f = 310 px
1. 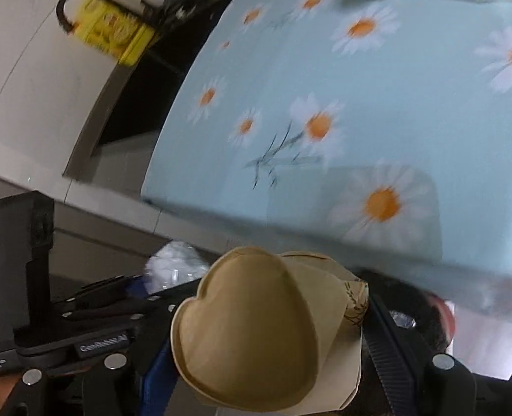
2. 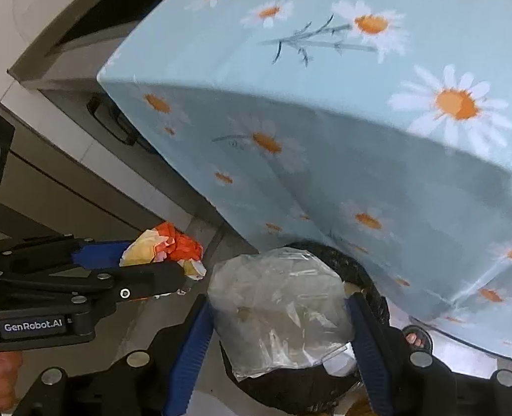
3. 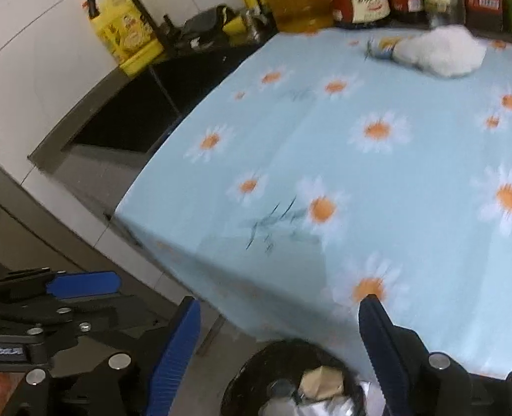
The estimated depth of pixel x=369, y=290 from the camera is 17.5 centimeters.
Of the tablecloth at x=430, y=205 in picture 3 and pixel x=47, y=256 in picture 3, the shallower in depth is the tablecloth at x=430, y=205 in picture 3.
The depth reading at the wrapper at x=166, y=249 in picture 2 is 17.3 centimeters.
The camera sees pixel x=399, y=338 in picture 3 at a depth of 8.1 centimeters.
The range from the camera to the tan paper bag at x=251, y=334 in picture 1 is 8.4 centimeters.
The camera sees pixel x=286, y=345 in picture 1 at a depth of 8.3 centimeters.
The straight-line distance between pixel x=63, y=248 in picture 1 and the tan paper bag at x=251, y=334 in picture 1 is 83.2 centimeters.
